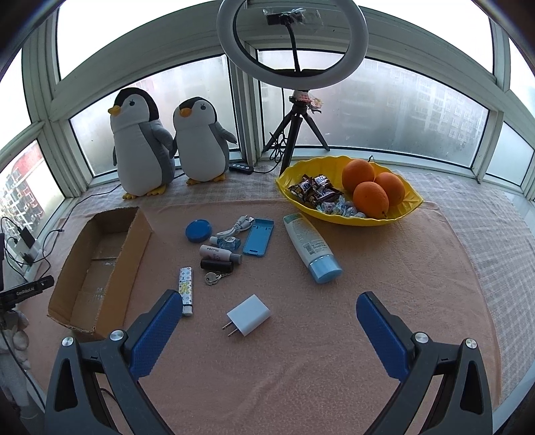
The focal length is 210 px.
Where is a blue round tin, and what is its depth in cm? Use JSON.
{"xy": [198, 230], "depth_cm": 36.5}
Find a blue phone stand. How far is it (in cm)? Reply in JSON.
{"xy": [258, 237], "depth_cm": 35.5}
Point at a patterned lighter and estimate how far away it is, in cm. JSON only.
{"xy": [186, 289], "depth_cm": 28.4}
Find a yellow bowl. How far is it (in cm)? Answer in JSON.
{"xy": [408, 209], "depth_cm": 34.0}
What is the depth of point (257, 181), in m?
0.483
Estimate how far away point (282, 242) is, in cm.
34.9
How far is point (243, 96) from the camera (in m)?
0.395
